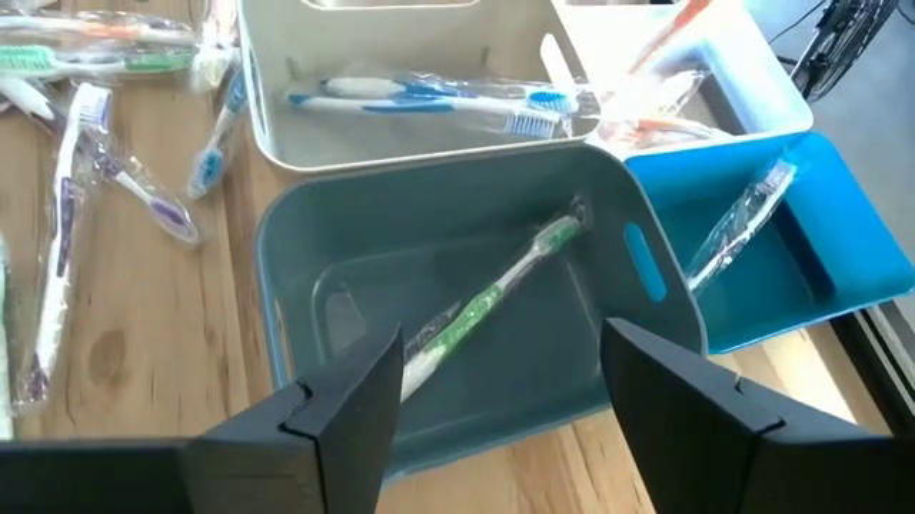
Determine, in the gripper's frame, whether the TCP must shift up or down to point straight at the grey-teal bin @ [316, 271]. Move the gripper down.
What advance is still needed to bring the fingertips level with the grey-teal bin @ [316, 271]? 15.3 centimeters from the fingertips.
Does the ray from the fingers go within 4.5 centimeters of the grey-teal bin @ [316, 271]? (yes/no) no
